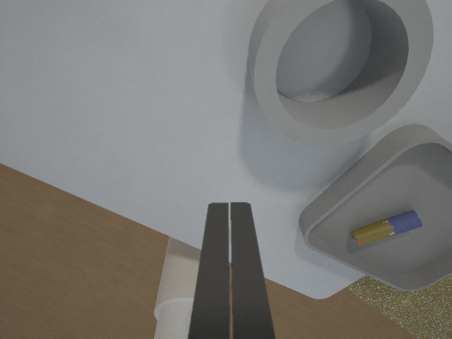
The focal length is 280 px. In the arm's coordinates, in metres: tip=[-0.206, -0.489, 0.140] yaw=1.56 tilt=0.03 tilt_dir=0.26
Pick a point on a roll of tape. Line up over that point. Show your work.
Roll of tape: pixel (369, 89)
Where the gripper would land: (226, 76)
Error right in the picture ≈ 0.100 m
Error up in the picture ≈ -0.004 m
Picture right, in the arm's axes = (cos(yaw), sin(yaw)) = (cos(1.56), sin(1.56)) = (0.011, 1.000)
Picture up, in the arm's axes = (-sin(yaw), cos(yaw)) = (-1.000, 0.011)
Move = error right * picture right + error up * picture up = 0.100 * (0.011, 1.000) + (-0.004) * (-1.000, 0.011) = (0.005, 0.100) m
Goal = tip + move = (-0.206, -0.489) + (0.005, 0.100) = (-0.201, -0.389) m
Length of the move = sqrt(0.005^2 + 0.100^2) = 0.100 m
Lined up already (within 0.02 m)? 0.100 >= 0.02, so no
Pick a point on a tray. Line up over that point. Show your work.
Tray: pixel (386, 199)
Where the gripper would land: (226, 76)
Error right in the picture ≈ 0.161 m
Error up in the picture ≈ -0.128 m
Picture right, in the arm's axes = (cos(yaw), sin(yaw)) = (cos(1.56), sin(1.56)) = (0.011, 1.000)
Picture up, in the arm's axes = (-sin(yaw), cos(yaw)) = (-1.000, 0.011)
Move = error right * picture right + error up * picture up = 0.161 * (0.011, 1.000) + (-0.128) * (-1.000, 0.011) = (0.130, 0.160) m
Goal = tip + move = (-0.206, -0.489) + (0.130, 0.160) = (-0.076, -0.329) m
Length of the move = sqrt(0.130^2 + 0.160^2) = 0.206 m
Lined up already (within 0.02 m)? 0.206 >= 0.02, so no
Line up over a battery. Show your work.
Battery: pixel (387, 228)
Where the gripper would land: (226, 76)
Error right in the picture ≈ 0.164 m
Error up in the picture ≈ -0.154 m
Picture right, in the arm's axes = (cos(yaw), sin(yaw)) = (cos(1.56), sin(1.56)) = (0.011, 1.000)
Picture up, in the arm's axes = (-sin(yaw), cos(yaw)) = (-1.000, 0.011)
Move = error right * picture right + error up * picture up = 0.164 * (0.011, 1.000) + (-0.154) * (-1.000, 0.011) = (0.156, 0.162) m
Goal = tip + move = (-0.206, -0.489) + (0.156, 0.162) = (-0.050, -0.327) m
Length of the move = sqrt(0.156^2 + 0.162^2) = 0.225 m
Lined up already (within 0.02 m)? 0.225 >= 0.02, so no
